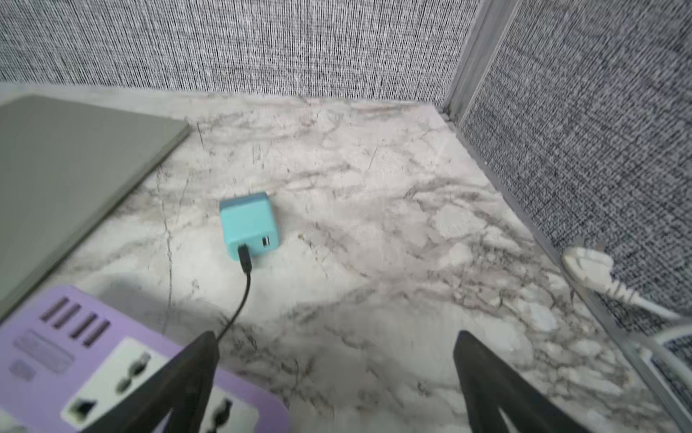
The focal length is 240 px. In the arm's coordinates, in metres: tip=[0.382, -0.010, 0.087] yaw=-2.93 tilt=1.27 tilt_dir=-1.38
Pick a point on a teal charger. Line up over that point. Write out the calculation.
Teal charger: at (248, 225)
Spot straight below the gripper: (328, 394)
Gap right in the image ≈ -0.068 m
Gap up in the image ≈ 0.093 m
Image right, in the arm's axes = (cos(yaw), sin(yaw)) = (cos(-2.93), sin(-2.93)) = (-0.978, -0.210)
Image up, in the arm's axes = (-sin(yaw), cos(yaw)) = (0.210, -0.978)
Move = gap right · image right + gap up · image up = -0.068 · (-0.978, -0.210) + 0.093 · (0.210, -0.978) = (0.086, -0.077) m
Goal = tip + move = (0.382, -0.010) + (0.086, -0.077) = (0.468, -0.087) m
Distance to move = √(0.086² + (-0.077)²) = 0.115 m
Lined up before the move (within 0.02 m)? 0.115 ≥ 0.02, so no
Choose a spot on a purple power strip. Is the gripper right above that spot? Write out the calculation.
Purple power strip: at (112, 360)
Spot straight below the gripper: (328, 394)
Gap right in the image ≈ -0.113 m
Gap up in the image ≈ 0.005 m
Image right, in the arm's axes = (cos(yaw), sin(yaw)) = (cos(-2.93), sin(-2.93)) = (-0.978, -0.210)
Image up, in the arm's axes = (-sin(yaw), cos(yaw)) = (0.210, -0.978)
Move = gap right · image right + gap up · image up = -0.113 · (-0.978, -0.210) + 0.005 · (0.210, -0.978) = (0.112, 0.019) m
Goal = tip + move = (0.382, -0.010) + (0.112, 0.019) = (0.494, 0.009) m
Distance to move = √(0.112² + 0.019²) = 0.114 m
Lined up (within 0.02 m)? 0.114 ≥ 0.02, so no
